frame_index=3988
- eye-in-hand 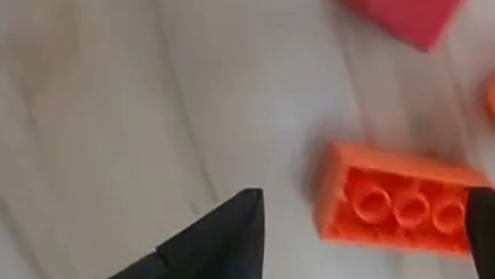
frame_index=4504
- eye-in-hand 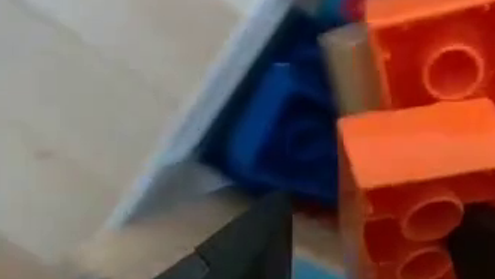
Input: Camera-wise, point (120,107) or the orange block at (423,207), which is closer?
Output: The orange block at (423,207)
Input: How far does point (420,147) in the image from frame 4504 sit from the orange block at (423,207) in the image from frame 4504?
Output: 0.5 in
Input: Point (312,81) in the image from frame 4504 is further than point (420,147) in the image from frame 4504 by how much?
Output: 1.7 in
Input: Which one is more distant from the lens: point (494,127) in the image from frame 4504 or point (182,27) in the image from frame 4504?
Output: Point (182,27) in the image from frame 4504
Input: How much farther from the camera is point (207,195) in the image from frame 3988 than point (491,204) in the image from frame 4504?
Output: 4.0 in
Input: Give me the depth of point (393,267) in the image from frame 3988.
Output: 8.3 in
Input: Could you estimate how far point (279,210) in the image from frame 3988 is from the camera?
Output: 7.7 in
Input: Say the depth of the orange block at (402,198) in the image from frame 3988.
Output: 6.8 in
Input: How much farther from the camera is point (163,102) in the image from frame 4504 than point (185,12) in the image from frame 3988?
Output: 1.1 in
